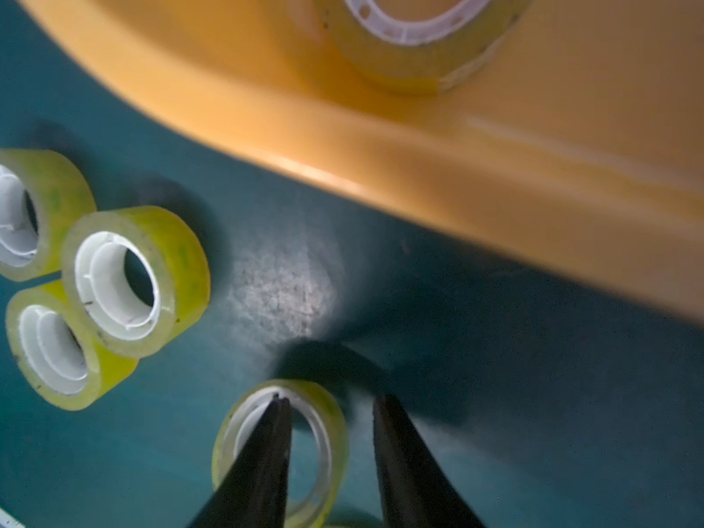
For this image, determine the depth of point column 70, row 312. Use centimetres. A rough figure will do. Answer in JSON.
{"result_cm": 10}
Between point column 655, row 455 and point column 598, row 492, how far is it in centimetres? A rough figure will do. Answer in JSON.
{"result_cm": 2}
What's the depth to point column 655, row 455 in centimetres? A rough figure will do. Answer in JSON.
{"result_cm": 10}
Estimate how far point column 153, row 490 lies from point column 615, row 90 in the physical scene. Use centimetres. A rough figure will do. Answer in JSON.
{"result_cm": 22}
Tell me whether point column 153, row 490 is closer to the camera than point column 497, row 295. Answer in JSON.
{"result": false}
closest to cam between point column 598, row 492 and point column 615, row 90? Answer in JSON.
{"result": "point column 615, row 90"}
